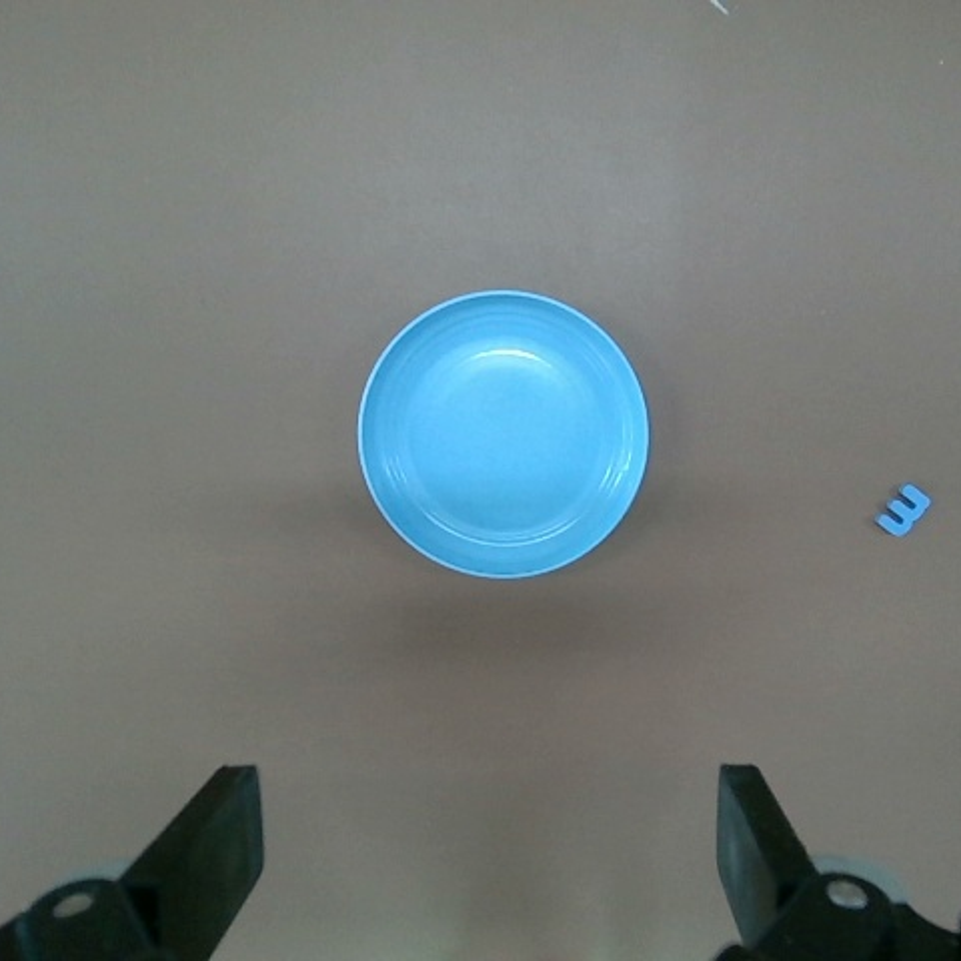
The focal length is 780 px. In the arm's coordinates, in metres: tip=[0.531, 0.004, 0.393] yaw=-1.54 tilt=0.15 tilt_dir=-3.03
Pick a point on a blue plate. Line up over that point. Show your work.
Blue plate: at (501, 431)
Spot straight below the gripper: (518, 447)
Gap right in the picture ≈ -0.012 m
Gap up in the picture ≈ 0.011 m
Picture right, in the arm's axes = (cos(yaw), sin(yaw)) = (cos(-1.54), sin(-1.54)) = (0.031, -1.000)
Picture up, in the arm's axes = (-sin(yaw), cos(yaw)) = (1.000, 0.031)
Move = gap right * picture right + gap up * picture up = -0.012 * (0.031, -1.000) + 0.011 * (1.000, 0.031) = (0.011, 0.012) m
Target = tip + move = (0.531, 0.004) + (0.011, 0.012) = (0.542, 0.016) m
Length of the move = sqrt(0.011^2 + 0.012^2) = 0.016 m
Already lined up (within 0.02 m)? 0.016 < 0.02, so yes
